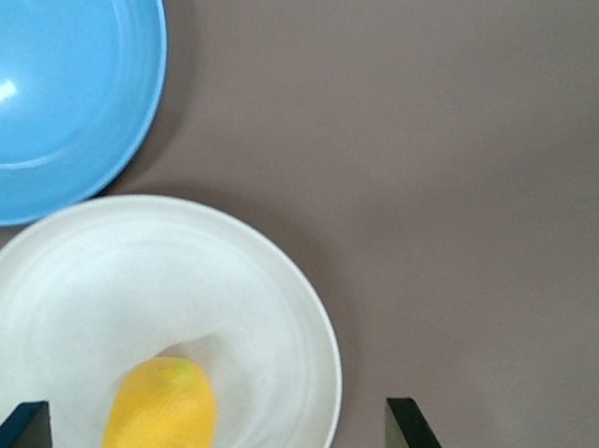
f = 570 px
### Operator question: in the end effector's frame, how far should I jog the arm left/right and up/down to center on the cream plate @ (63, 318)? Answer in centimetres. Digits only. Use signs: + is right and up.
-10.1, -2.8

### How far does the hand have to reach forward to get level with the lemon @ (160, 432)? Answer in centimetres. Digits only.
11.4

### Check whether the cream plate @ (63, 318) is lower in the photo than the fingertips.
no

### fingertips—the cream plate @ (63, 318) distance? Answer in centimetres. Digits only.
19.9

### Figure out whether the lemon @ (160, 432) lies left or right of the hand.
left

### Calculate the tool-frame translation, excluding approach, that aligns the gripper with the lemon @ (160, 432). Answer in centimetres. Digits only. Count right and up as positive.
-3.6, -7.0

